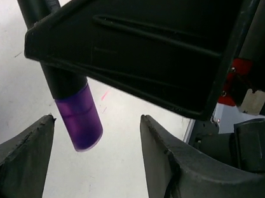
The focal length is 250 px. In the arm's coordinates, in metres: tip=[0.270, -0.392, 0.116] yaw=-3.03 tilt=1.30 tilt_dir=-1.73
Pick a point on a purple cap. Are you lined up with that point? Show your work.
Purple cap: pixel (78, 122)
Spot straight below the gripper: (100, 118)
Offset right in the image ~ -0.023 m
Offset up in the image ~ -0.006 m
Image right, in the arm's axes = (cos(yaw), sin(yaw)) = (cos(-3.03), sin(-3.03)) = (-0.994, -0.111)
Image up, in the arm's axes = (-sin(yaw), cos(yaw)) = (0.111, -0.994)
Move = offset right * image right + offset up * image up = -0.023 * (-0.994, -0.111) + (-0.006) * (0.111, -0.994) = (0.022, 0.009) m
New position = tip + move = (0.270, -0.392) + (0.022, 0.009) = (0.292, -0.383) m
Distance to move = sqrt(0.022**2 + 0.009**2) = 0.024 m
Lined up (within 0.02 m)? 0.024 >= 0.02, so no
